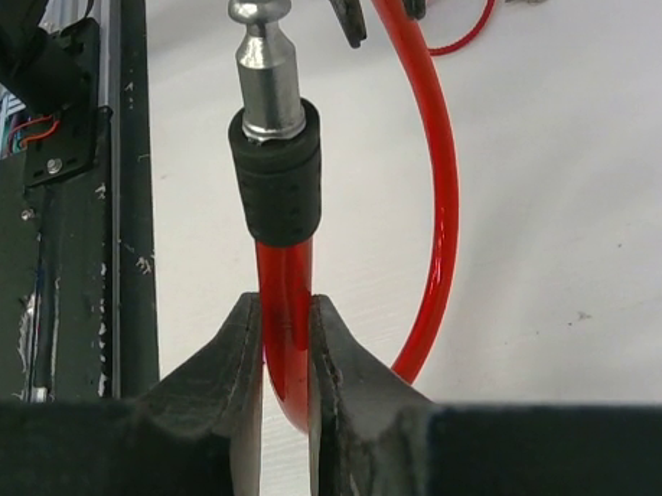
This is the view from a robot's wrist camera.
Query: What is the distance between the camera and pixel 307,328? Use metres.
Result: Pixel 307,328 sits about 0.134 m away.
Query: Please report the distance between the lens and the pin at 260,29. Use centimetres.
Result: That's 8.3 cm.
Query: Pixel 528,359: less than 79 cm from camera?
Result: Yep.
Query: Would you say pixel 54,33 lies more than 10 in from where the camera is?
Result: Yep.
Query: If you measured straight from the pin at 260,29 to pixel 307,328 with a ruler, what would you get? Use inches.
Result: Roughly 2.9 in in a straight line.
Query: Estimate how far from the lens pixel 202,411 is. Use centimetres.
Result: Depth: 7.3 cm.
